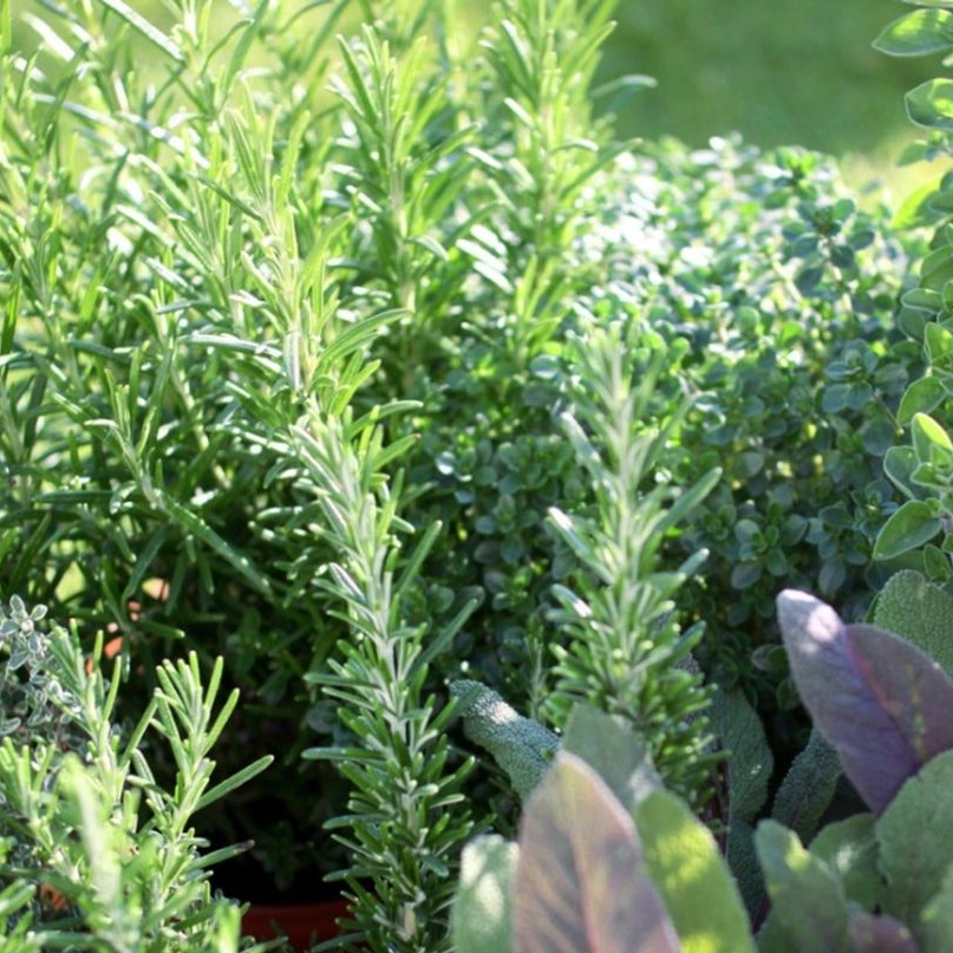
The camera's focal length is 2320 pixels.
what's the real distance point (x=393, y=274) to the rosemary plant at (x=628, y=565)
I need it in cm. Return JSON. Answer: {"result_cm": 20.6}
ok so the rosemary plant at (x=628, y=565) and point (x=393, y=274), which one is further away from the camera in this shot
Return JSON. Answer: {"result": "point (x=393, y=274)"}
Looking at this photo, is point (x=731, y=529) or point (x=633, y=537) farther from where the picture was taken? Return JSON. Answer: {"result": "point (x=731, y=529)"}
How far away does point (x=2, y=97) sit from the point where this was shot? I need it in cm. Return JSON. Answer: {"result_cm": 60.7}
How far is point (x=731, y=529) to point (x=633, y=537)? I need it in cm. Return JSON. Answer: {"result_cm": 15.7}
